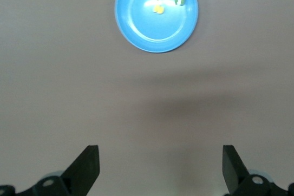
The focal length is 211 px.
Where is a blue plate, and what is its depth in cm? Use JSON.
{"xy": [144, 33], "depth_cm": 52.7}
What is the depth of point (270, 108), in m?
0.549
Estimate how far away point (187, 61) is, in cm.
54.1
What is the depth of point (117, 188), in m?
0.644
